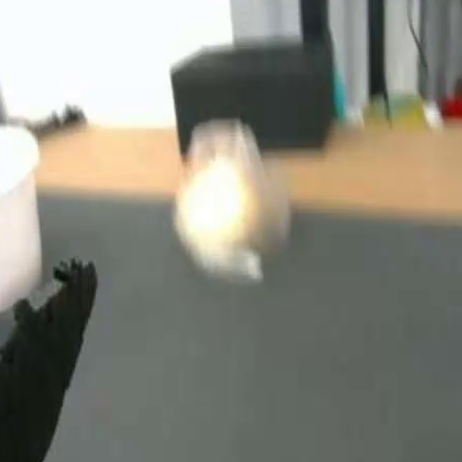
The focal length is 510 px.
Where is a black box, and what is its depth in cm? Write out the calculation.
Position in the image: (272, 86)
Opposite edges: (175, 102), (332, 92)
Apparent span = sqrt((332 - 175)**2 + (102 - 92)**2) = 157 px
True span ~ 20.8 cm
Depth = focal length * true span / apparent span = 510 * 20.8 / 157 = 67.6 cm
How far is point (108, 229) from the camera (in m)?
0.55
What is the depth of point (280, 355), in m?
0.36
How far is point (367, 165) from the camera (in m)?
0.62
